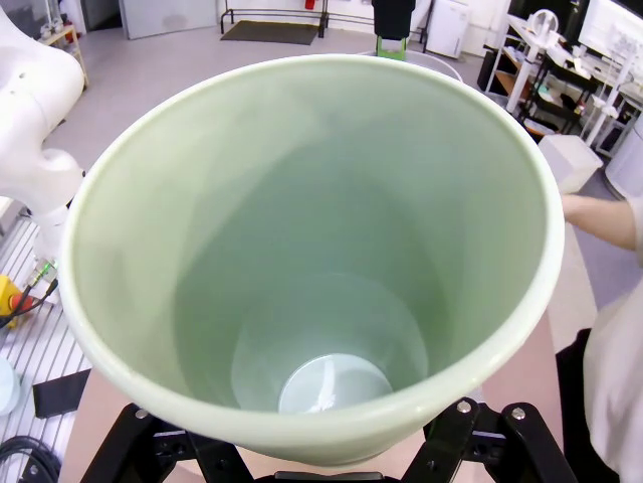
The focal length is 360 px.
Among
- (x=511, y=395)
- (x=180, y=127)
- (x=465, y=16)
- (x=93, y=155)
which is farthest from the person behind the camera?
(x=465, y=16)

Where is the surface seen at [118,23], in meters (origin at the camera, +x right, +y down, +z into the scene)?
(-2.694, -2.929, 3.517)

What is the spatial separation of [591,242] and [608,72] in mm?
1258

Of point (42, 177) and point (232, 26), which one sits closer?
point (42, 177)

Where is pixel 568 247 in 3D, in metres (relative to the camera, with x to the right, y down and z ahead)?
(1.337, -0.018, 1.707)

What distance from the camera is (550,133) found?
7.202 ft

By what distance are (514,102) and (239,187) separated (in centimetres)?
274.3

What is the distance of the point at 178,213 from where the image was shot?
109 mm

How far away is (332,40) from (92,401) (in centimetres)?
349.5

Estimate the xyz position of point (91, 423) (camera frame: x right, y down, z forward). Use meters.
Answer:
(-0.268, 0.198, 0.323)

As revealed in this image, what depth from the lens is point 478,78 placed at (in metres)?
2.738

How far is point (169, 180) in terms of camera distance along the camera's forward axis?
0.103 meters

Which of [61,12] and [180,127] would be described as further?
[61,12]

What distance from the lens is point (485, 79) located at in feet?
8.663

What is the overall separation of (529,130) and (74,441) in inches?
109.42

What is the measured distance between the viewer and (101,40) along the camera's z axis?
313.7cm

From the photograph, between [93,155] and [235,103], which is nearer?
[235,103]

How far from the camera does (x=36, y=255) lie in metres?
0.534

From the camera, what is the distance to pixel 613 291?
60.67 inches

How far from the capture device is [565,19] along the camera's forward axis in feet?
8.188

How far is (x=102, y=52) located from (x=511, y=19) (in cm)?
383.0

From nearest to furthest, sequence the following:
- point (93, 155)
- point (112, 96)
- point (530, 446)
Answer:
point (530, 446)
point (93, 155)
point (112, 96)

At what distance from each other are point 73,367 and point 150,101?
7.655 ft
